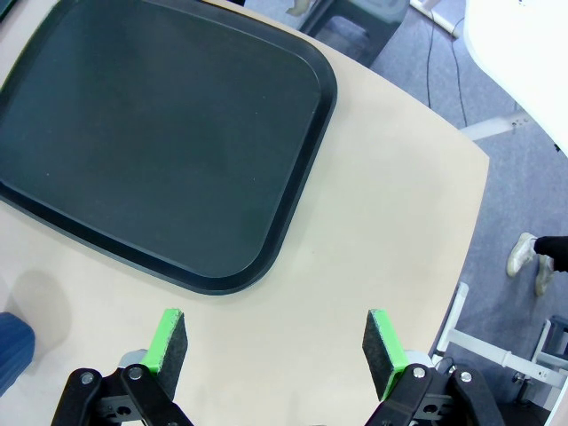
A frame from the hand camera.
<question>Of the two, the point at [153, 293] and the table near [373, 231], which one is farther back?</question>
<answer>The table near [373, 231].</answer>
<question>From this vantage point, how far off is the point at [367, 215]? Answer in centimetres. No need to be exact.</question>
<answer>~33 centimetres.</answer>
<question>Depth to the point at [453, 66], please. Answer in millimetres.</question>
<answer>~1399 millimetres.</answer>
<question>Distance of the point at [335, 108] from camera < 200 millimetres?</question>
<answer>No.</answer>
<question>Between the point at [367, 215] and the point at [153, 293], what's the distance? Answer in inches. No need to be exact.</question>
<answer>~9 inches.</answer>
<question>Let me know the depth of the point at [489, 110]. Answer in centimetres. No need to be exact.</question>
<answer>~144 centimetres.</answer>
